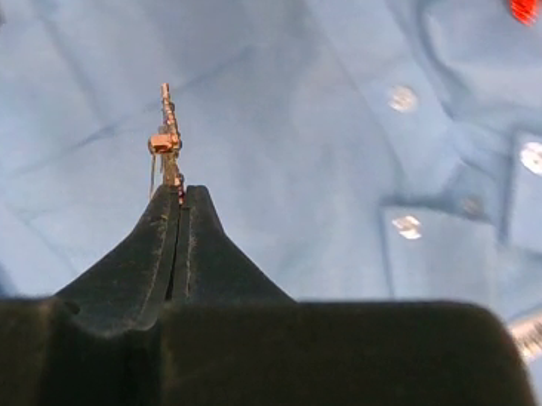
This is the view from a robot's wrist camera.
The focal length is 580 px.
The gripper needs to line up with the small white tag; what side-to-side move does that take (meters)?
Answer:
right: 0.161 m
So how far away from us is the small white tag in this picture (meters)?
Answer:
0.270 m
